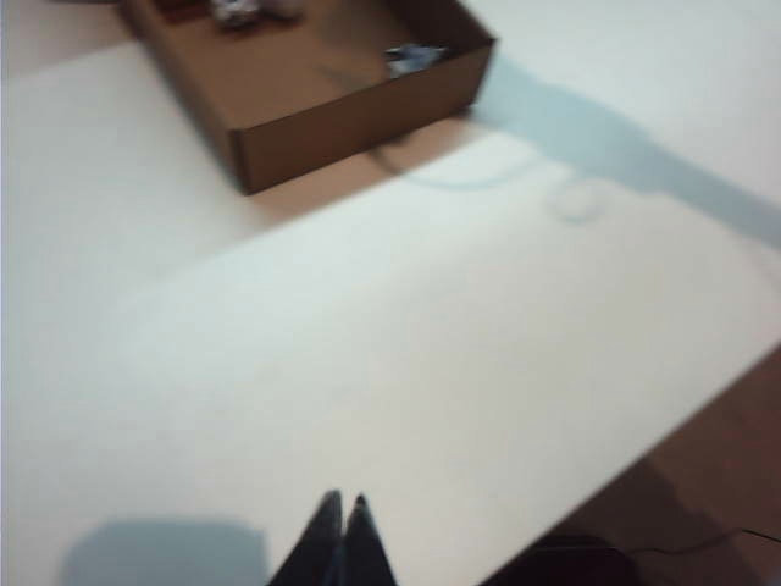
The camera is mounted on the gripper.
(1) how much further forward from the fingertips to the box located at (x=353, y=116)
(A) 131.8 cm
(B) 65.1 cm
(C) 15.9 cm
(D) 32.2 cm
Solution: (D)
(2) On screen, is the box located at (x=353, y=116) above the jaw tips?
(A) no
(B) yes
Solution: (B)
